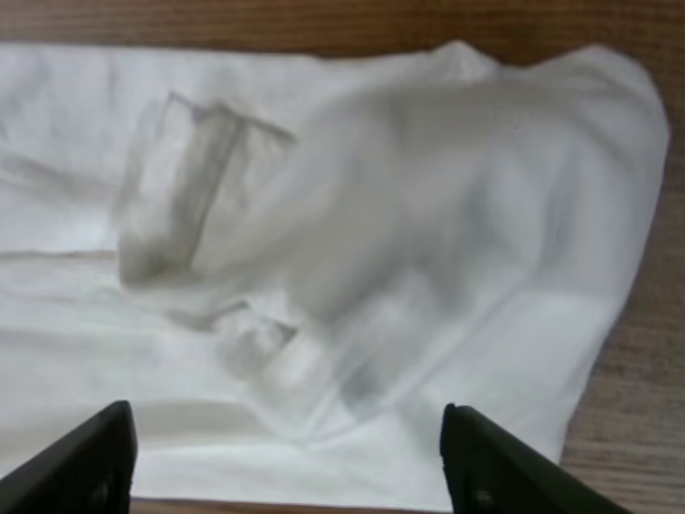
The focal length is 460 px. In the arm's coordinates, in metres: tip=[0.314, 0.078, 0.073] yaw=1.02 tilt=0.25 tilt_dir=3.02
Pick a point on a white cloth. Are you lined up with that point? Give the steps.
White cloth: pixel (374, 214)
Going straight down, the gripper lands at: (321, 308)
Error right in the picture ≈ 0.017 m
Error up in the picture ≈ 0.035 m
Picture right, in the arm's axes = (cos(yaw), sin(yaw)) = (cos(1.02), sin(1.02)) = (0.523, 0.852)
Picture up, in the arm's axes = (-sin(yaw), cos(yaw)) = (-0.852, 0.523)
Move = error right × picture right + error up × picture up = 0.017 × (0.523, 0.852) + 0.035 × (-0.852, 0.523) = (-0.021, 0.033) m
Target = tip + move = (0.314, 0.078) + (-0.021, 0.033) = (0.293, 0.111) m
Distance to move = √((-0.021)² + 0.033²) = 0.039 m
Lined up (within 0.02 m)? 0.039 ≥ 0.02, so no
